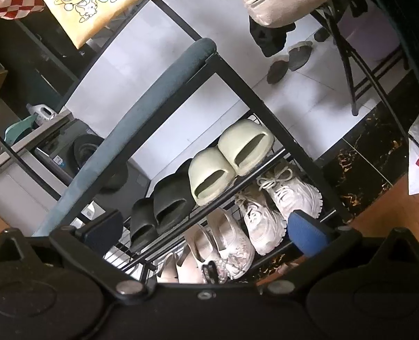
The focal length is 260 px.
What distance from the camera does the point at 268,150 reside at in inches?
18.63

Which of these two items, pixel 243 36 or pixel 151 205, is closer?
pixel 151 205

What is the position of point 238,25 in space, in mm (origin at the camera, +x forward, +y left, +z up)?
(1567, -199, 978)

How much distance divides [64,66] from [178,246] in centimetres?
178.6

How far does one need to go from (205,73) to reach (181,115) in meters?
1.56

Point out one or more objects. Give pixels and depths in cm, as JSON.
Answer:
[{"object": "shoe rack", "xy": [239, 87], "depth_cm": 38.5}]

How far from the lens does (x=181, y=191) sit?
0.58 metres

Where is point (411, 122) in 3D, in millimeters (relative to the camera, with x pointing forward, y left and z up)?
(509, -523, 110)

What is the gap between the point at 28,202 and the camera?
1.14 metres

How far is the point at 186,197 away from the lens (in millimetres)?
568

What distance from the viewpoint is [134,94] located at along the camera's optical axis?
183.0 centimetres

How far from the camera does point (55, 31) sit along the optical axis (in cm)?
163.9

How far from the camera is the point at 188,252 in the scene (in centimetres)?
78.1

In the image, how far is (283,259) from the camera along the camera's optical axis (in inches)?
23.54

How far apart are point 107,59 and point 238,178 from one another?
168.5 cm

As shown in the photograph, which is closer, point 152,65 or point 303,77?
point 303,77

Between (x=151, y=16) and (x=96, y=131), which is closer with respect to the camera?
(x=151, y=16)

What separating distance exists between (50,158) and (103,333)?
1.67m
